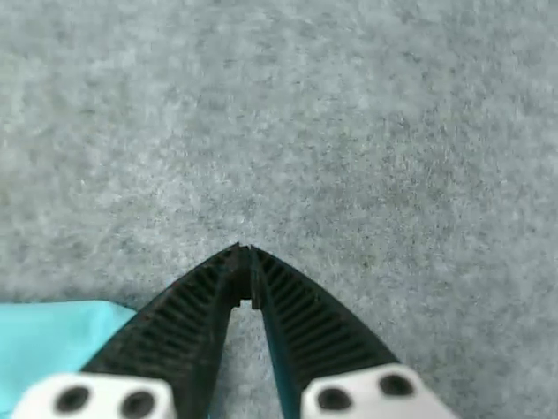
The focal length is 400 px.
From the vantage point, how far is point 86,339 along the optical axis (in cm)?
16.0

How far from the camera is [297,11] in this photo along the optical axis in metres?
0.177

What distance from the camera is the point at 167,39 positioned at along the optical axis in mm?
170

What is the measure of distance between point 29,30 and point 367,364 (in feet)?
0.597

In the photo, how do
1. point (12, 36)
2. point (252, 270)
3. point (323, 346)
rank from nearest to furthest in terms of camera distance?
1. point (323, 346)
2. point (252, 270)
3. point (12, 36)

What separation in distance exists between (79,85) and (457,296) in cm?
18.7

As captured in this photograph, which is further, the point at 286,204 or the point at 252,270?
the point at 286,204

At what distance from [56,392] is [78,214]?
10.6 centimetres

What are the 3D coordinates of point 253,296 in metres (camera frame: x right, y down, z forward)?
(-0.008, 0.026, 0.122)

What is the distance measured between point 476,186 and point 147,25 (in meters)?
0.161

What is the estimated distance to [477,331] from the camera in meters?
0.181

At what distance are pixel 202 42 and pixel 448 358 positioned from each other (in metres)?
0.175

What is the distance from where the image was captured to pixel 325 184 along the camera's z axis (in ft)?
0.577

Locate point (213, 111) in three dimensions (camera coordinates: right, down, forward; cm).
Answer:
(-2.8, -4.2, 17.2)

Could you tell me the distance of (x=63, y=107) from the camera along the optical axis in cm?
16.6

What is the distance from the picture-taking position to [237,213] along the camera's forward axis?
0.172m

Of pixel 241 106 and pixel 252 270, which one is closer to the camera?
pixel 252 270

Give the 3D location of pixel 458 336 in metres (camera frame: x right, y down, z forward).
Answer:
(0.080, 0.056, 0.180)

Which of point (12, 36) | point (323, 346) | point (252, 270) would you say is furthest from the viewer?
point (12, 36)

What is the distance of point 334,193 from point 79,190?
10.7 centimetres

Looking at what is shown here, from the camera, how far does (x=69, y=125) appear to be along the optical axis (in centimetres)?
16.6

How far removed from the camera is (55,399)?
0.072 metres

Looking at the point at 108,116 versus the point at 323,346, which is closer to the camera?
the point at 323,346
